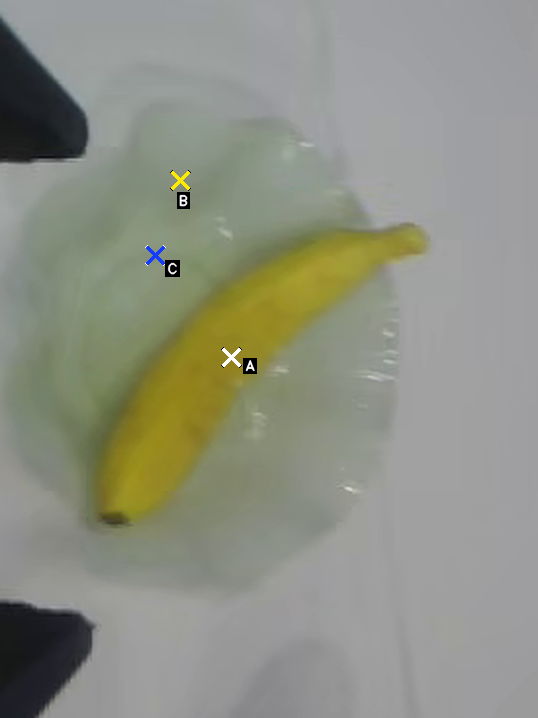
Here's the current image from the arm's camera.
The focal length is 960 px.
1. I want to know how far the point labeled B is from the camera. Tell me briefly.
About 46 centimeters.
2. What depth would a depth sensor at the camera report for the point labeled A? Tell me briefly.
About 46 centimeters.
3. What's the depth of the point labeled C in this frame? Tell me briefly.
47 centimeters or so.
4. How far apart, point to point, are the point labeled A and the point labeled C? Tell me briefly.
Around 6 centimeters, point to point.
